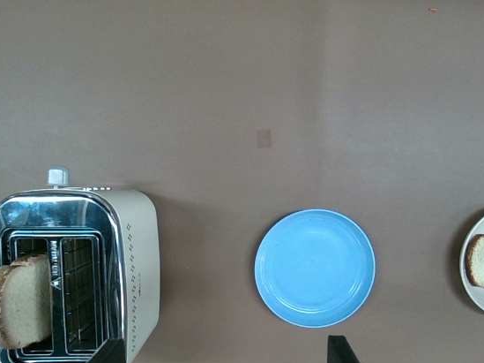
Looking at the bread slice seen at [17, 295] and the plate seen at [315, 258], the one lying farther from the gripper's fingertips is the plate.
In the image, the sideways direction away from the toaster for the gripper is right.
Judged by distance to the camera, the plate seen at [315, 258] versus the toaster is farther.
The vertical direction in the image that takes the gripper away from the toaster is down.
